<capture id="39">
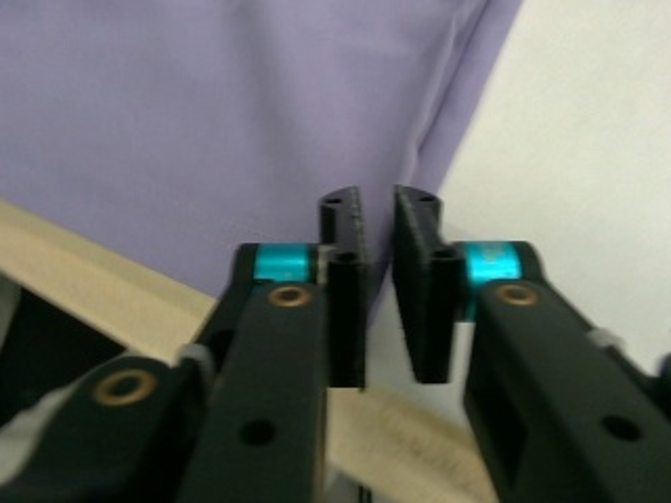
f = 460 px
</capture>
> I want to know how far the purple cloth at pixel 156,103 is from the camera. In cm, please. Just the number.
15.3
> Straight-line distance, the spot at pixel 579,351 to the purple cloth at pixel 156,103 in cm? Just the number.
14.6
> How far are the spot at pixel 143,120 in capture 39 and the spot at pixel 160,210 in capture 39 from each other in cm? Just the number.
3.6
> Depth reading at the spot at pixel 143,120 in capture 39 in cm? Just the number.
15.2
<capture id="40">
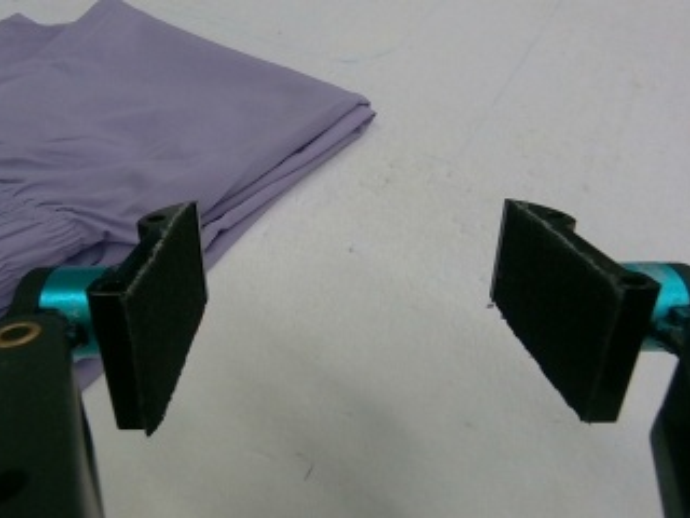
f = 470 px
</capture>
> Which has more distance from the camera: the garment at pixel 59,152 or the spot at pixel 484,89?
spot at pixel 484,89
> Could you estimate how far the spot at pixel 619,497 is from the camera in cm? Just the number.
14.2
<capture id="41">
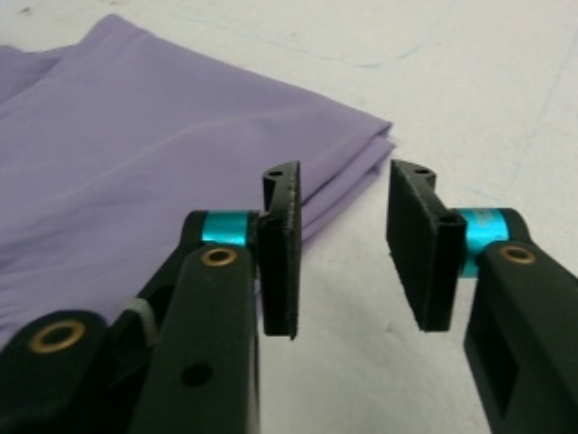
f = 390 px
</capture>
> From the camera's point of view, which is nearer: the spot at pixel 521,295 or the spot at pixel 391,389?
spot at pixel 521,295
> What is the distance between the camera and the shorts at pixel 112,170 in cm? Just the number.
18.0
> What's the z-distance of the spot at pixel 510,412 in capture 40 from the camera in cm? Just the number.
15.6
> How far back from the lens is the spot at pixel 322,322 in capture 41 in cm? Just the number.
14.1
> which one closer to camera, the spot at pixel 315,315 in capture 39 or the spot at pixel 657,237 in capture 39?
spot at pixel 315,315 in capture 39
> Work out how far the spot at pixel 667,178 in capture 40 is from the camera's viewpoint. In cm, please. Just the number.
22.3
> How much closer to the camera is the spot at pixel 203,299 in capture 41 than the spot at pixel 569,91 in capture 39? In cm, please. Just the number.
6.5
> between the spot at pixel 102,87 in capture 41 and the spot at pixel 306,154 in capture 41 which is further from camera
spot at pixel 102,87 in capture 41
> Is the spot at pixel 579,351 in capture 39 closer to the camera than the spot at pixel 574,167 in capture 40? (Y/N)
Y
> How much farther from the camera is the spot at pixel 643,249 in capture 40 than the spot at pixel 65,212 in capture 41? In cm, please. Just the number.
3.0
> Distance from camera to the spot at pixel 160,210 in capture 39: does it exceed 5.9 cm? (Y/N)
Y
